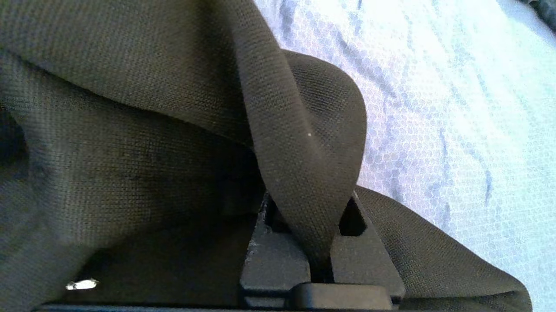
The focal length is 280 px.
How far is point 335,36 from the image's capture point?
23.5 centimetres

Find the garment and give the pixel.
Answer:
(304,143)

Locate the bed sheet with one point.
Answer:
(434, 108)

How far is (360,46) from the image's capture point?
23.7 centimetres
